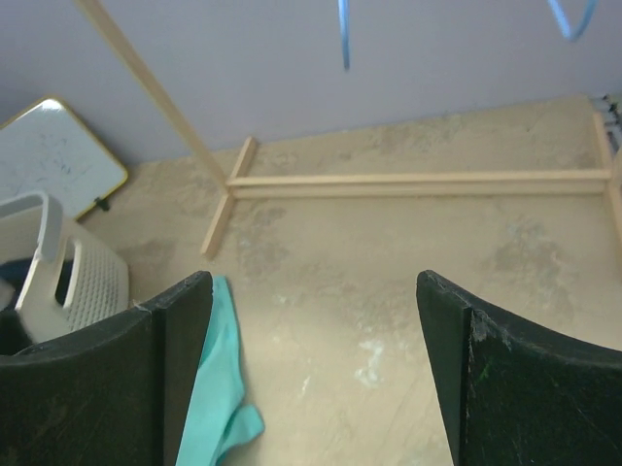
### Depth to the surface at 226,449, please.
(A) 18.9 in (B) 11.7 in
(A) 18.9 in

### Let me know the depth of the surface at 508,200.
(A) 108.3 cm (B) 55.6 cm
(B) 55.6 cm

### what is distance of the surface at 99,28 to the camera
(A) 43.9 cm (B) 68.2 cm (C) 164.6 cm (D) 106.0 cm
(A) 43.9 cm

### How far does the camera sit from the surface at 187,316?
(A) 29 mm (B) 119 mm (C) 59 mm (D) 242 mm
(B) 119 mm

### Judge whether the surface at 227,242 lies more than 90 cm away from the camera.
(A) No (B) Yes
(A) No

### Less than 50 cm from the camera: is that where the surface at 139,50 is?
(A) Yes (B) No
(B) No

